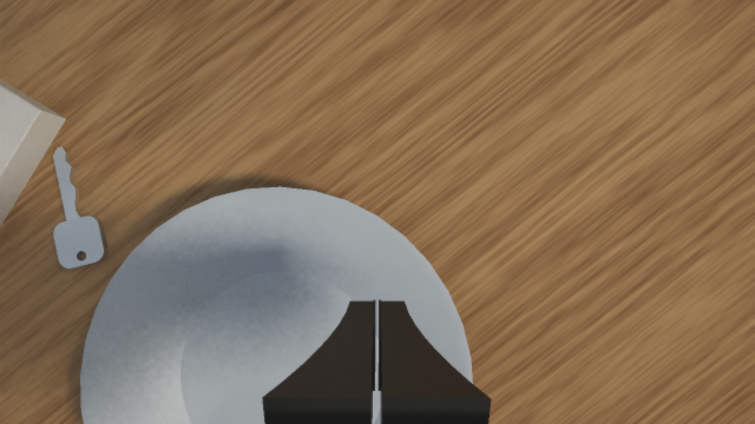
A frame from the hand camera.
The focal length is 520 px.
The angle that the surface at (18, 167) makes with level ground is 90 degrees.
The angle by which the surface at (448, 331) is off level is 22 degrees.
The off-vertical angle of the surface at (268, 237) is 67 degrees.
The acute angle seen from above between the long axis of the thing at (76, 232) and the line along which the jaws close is 76 degrees.
